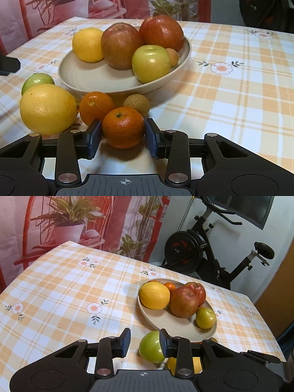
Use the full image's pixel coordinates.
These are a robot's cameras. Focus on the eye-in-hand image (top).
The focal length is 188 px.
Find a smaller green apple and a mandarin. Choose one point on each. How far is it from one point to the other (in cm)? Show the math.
Smaller green apple: at (150, 63), depth ≈ 20.5 cm
Mandarin: at (122, 127), depth ≈ 12.8 cm
Gap in the image plane ≈ 5.9 cm
Depth gap = 20.5 − 12.8 = 7.7 cm
Distance = √(gap in the image plane² + depth gap²) = √(5.9² + 7.7²) = 9.7 cm
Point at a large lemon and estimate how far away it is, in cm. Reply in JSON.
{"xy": [49, 109], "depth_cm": 16.8}
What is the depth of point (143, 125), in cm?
13.3
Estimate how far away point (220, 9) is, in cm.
127.3
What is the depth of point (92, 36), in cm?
28.3
